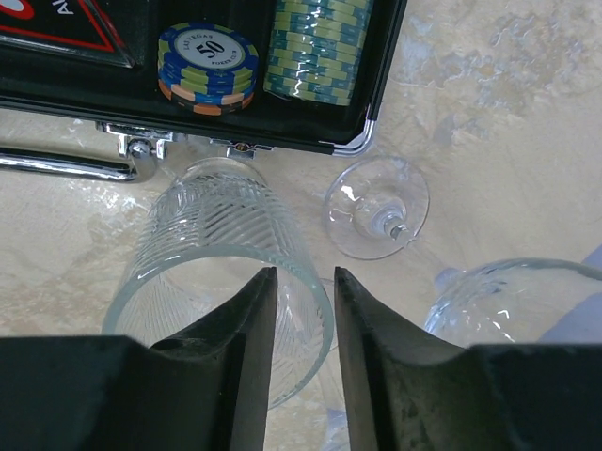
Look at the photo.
1. how far till the fingertips are even with the poker chip case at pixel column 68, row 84
48 mm
2. The poker chip case: left or right of the hand?
left
